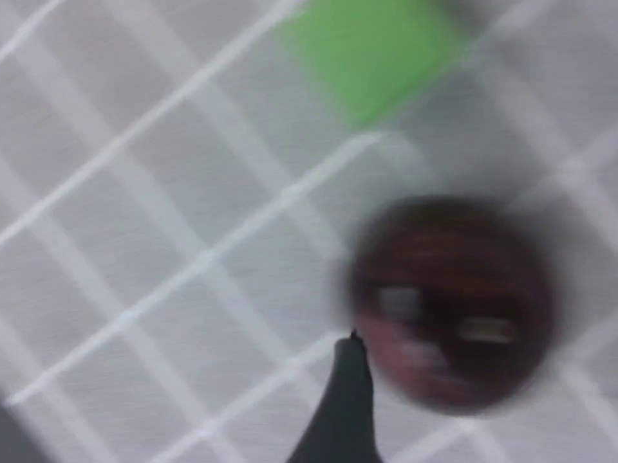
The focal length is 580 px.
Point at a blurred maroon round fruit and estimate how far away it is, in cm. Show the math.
Position in the image: (449, 303)
Edges: (366, 239), (536, 369)
Apparent size = √((536 - 366)² + (369 - 239)²) = 214 px
Real size ≈ 5.6 cm
Depth = focal length · real size / apparent size = 580 · 5.6 / 214 = 15.2 cm
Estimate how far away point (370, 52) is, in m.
0.162
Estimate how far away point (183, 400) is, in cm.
20.9
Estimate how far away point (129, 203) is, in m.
0.203
